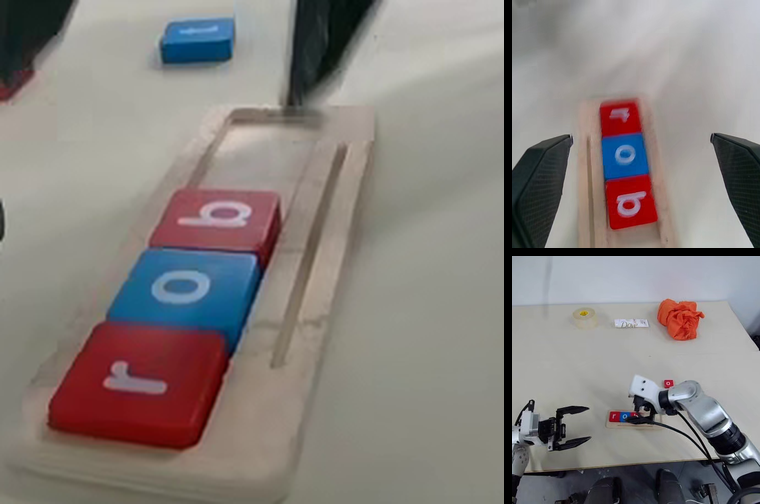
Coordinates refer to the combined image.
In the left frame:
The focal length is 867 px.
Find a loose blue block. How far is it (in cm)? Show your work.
Pixel: (194, 42)
Edge pixels: (158, 44), (233, 40)
Size in pixels = √((233 − 158)² + (44 − 40)²) = 75 px
True size ≈ 3.1 cm
Depth = focal length × true size / size in pixels = 867 × 3.1 / 75 = 35.8 cm
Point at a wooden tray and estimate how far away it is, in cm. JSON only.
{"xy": [333, 225], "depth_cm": 22.5}
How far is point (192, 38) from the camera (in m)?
0.36
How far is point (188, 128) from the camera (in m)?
0.30
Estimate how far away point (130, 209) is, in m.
0.25
